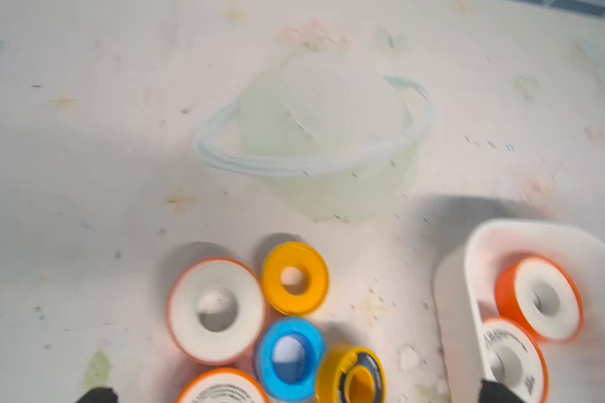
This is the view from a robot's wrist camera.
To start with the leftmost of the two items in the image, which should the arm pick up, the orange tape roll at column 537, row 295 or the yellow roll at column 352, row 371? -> the yellow roll
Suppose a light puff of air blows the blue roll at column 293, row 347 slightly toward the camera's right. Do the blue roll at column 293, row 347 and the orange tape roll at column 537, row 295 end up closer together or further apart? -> closer together
